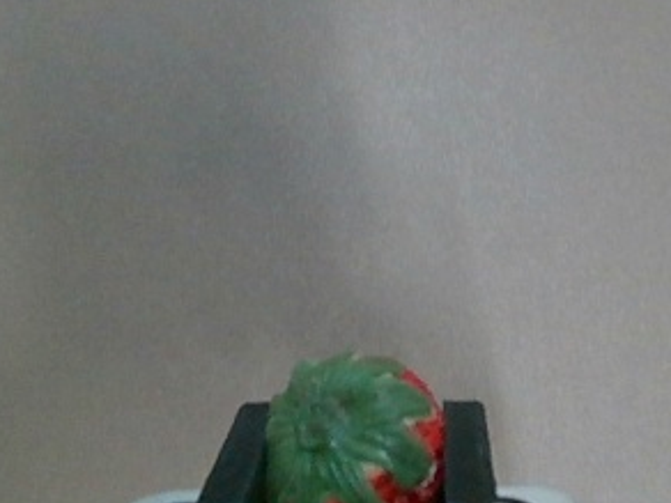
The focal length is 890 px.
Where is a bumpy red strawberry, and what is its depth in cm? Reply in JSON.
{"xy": [355, 432], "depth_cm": 13.1}
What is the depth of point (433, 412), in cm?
13.7
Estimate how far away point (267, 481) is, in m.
0.133
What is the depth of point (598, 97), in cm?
22.9
